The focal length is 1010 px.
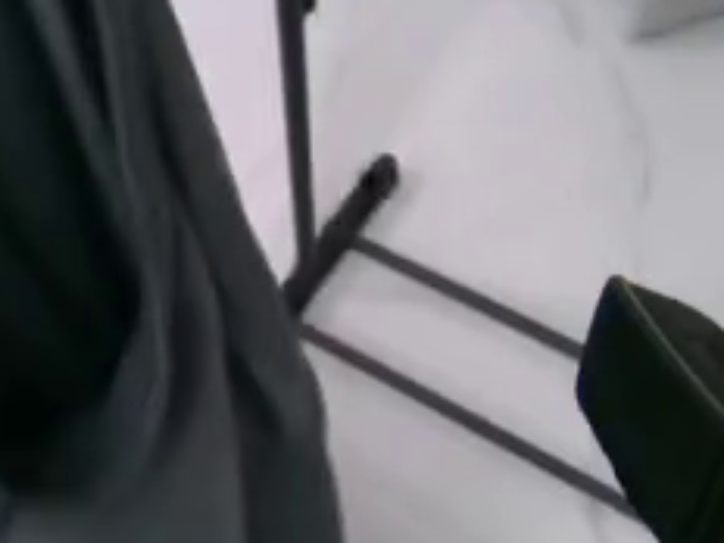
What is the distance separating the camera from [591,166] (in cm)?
138.2

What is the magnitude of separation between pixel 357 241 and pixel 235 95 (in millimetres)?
301

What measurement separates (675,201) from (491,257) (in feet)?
0.770

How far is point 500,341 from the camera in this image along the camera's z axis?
1.235 metres

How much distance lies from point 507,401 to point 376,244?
25.4 centimetres

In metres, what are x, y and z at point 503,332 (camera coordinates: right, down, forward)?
(0.159, 0.072, 1.244)

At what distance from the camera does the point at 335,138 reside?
139.8 centimetres

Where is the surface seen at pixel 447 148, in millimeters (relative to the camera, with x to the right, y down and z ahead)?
(104, -161, 1397)

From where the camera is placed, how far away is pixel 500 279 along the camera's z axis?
4.243 ft

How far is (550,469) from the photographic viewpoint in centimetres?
115.3

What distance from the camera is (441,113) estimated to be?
142.6 centimetres

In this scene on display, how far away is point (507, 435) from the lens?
117.0cm

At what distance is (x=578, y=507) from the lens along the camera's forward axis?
3.730ft

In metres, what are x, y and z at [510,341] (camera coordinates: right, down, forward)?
(0.165, 0.083, 1.237)

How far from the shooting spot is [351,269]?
128.4cm
